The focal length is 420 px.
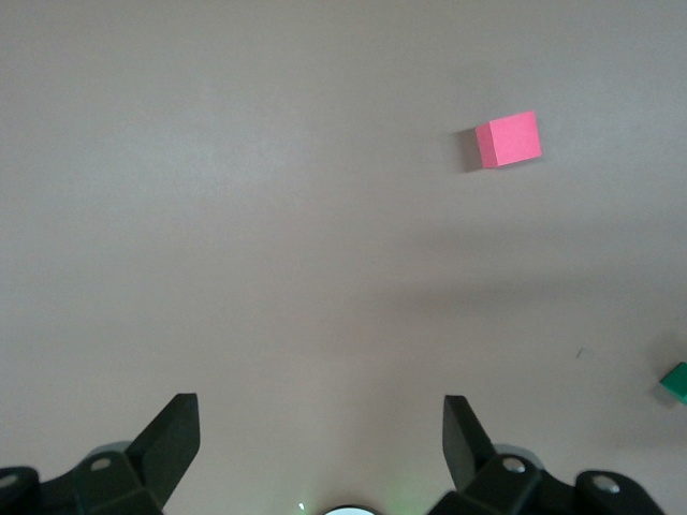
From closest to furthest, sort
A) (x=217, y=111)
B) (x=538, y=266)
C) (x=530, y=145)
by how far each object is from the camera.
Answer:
(x=530, y=145) < (x=217, y=111) < (x=538, y=266)

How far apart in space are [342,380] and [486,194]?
0.360 metres

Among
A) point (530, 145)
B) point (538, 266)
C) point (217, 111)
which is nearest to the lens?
point (530, 145)

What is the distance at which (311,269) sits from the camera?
2.061 feet

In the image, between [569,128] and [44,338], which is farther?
[44,338]

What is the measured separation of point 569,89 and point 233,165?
1.605ft

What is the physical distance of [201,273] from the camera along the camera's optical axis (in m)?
0.629

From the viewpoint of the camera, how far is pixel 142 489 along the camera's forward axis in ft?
0.294

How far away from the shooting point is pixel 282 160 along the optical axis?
599 mm

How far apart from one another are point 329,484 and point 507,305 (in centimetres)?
41.7

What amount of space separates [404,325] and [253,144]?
35.1cm

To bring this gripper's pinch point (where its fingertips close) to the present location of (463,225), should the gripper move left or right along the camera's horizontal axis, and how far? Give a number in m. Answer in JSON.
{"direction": "right", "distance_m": 0.182}

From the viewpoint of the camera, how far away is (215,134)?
1.943 ft

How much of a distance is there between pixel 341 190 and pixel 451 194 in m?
0.160

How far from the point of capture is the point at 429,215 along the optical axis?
61.3 centimetres

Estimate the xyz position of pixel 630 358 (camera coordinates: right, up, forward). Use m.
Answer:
(0.450, -0.154, 0.654)

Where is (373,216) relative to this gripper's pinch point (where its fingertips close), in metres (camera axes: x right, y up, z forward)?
(0.049, 0.130, 0.449)

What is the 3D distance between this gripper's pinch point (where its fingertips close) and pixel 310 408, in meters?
0.536

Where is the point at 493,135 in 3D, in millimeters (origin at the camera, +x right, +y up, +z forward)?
(190, 164, 538)

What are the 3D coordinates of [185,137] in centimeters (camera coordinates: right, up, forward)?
(-23.1, 17.8, 59.3)

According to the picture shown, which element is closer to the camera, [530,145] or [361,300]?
[530,145]

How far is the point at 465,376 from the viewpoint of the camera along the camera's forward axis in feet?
2.163

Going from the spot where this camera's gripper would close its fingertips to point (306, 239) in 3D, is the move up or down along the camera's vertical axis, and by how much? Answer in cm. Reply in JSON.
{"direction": "up", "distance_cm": 9.5}

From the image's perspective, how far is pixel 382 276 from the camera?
0.630 meters

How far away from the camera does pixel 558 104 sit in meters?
0.585

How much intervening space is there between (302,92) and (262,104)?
0.058 meters

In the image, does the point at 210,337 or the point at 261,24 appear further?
the point at 210,337
